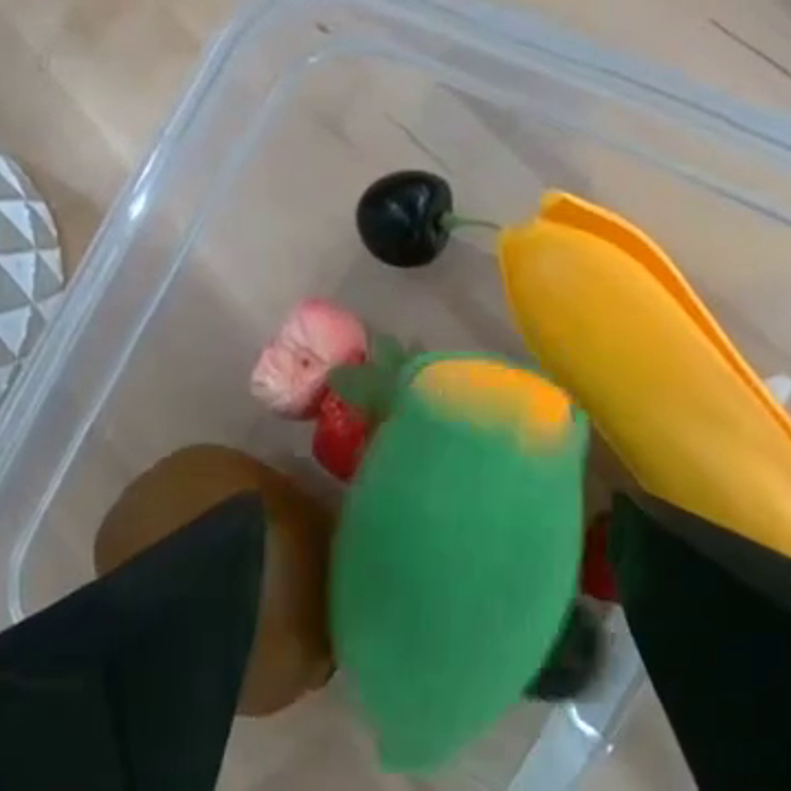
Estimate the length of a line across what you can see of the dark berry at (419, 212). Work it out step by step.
Real span ≈ 2.5 cm
Endpoints: (362, 243), (452, 195)
Apparent span = √((452 − 362)² + (243 − 195)²) = 102 px
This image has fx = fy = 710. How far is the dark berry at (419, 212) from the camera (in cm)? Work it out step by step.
Depth = focal length × real span / apparent span = 710 × 2.5 / 102 = 17.4 cm
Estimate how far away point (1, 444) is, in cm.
14.7
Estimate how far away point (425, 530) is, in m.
0.128
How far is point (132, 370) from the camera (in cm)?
21.8
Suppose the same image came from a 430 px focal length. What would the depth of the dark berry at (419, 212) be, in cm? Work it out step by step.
Depth = focal length × real span / apparent span = 430 × 2.5 / 102 = 10.5 cm
